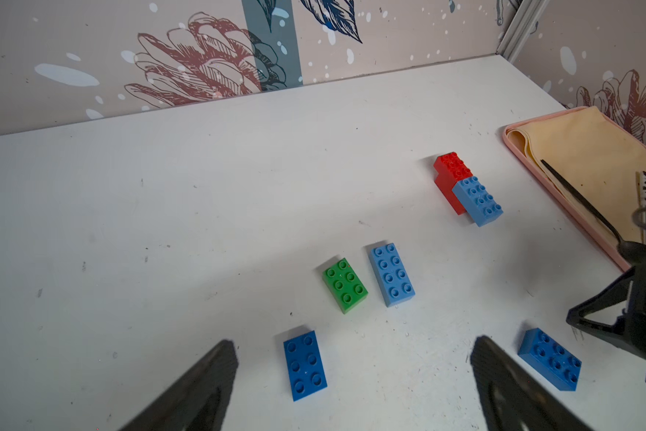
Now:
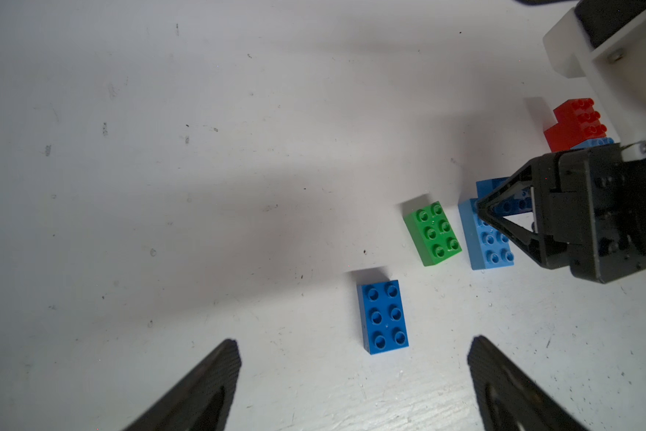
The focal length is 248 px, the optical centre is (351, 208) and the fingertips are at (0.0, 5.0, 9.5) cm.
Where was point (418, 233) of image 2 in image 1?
[331, 287]
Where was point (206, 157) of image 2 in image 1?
[160, 268]
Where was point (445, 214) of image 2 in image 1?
[351, 267]
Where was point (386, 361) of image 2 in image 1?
[315, 408]
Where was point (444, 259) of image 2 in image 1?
[355, 303]
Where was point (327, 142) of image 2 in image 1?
[256, 234]
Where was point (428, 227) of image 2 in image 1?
[336, 280]
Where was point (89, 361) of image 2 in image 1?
out of view
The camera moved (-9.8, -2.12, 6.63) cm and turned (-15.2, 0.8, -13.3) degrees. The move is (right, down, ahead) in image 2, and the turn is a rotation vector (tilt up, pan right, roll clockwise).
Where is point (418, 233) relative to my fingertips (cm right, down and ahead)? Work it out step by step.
Same point in image 1: (331, 287)
Lens distortion: small
Corrected for the turn = (331, 287) rotated by (15.2, -0.8, 13.3) degrees = (319, 213)
Disparity in x = 319 - 418 = -99 px
Pixels from centre = 319 - 351 = -32 px
Depth = (focal length · move right - pixels from centre · move ahead) / disparity = (248 · (-9.8) - (-32) · 6.63) / (-99) = (-2430.4 - (-212.16)) / (-99) = -2218.24 / (-99) = 22.4 cm
Right of the camera ≈ 6.1 cm
Down from the camera ≈ 2.1 cm
From the fingertips = (right, down, depth) - fingertips = (6.1, 2.1, 22.4) - (0.0, 5.0, 9.5) = (6.1, -2.9, 12.9) cm
Between the fingers? no
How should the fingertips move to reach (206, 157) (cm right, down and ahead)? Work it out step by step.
Same point in image 1: (160, 268)
Lens distortion: small
Corrected for the turn = (160, 268) rotated by (15.2, -0.8, 13.3) degrees = (154, 156)
Disparity in x = 154 - 206 = -52 px
Pixels from centre = 154 - 351 = -197 px
Depth = (focal length · move right - pixels from centre · move ahead) / disparity = (248 · (-9.8) - (-197) · 6.63) / (-52) = (-2430.4 - (-1306.11)) / (-52) = -1124.29 / (-52) = 21.6 cm
Right of the camera ≈ -12.7 cm
Down from the camera ≈ -4.1 cm
From the fingertips = (right, down, depth) - fingertips = (-12.7, -4.1, 21.6) - (0.0, 5.0, 9.5) = (-12.7, -9.1, 12.1) cm
Between the fingers? no
